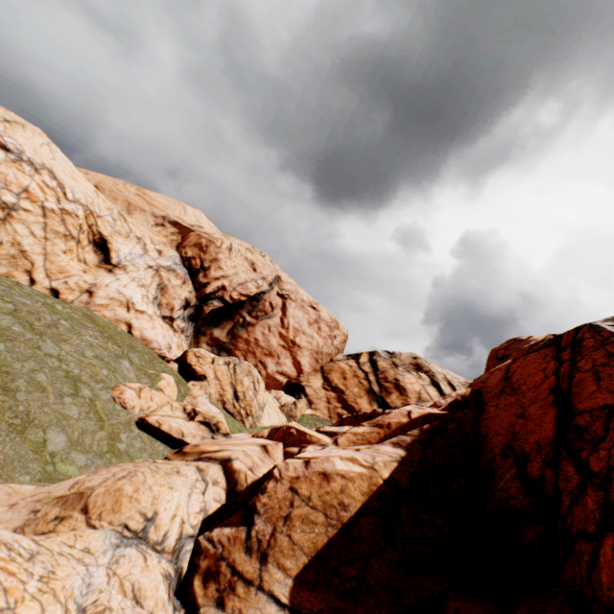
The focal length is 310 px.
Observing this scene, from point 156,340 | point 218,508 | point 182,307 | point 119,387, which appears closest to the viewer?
point 218,508

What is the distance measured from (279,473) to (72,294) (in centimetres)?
2414

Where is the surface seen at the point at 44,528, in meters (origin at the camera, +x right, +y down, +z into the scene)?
(-7.38, 6.22, 8.63)

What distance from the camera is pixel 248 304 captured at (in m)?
41.4

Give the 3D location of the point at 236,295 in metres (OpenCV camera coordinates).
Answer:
(-8.92, -1.40, 38.84)

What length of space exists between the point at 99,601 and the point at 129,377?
50.2 feet

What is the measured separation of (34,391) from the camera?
13859mm

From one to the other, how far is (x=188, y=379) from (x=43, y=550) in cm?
1995

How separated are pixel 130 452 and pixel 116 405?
310 cm

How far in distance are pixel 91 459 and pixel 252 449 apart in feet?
23.7

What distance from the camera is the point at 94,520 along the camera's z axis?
912 cm

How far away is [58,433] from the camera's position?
42.9ft

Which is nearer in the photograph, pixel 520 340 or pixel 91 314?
pixel 520 340

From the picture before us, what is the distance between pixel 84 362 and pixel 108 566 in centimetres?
1315

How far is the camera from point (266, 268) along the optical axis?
138 feet

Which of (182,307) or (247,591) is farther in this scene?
(182,307)

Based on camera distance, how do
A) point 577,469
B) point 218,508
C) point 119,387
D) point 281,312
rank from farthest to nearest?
1. point 281,312
2. point 119,387
3. point 218,508
4. point 577,469

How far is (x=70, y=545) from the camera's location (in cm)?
788

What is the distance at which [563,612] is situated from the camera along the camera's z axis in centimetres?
779

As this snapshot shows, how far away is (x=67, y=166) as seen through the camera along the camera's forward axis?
89.4ft

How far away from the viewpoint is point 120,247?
99.6 feet

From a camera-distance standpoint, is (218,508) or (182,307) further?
(182,307)

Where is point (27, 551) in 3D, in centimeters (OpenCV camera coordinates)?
(-478, 417, 524)
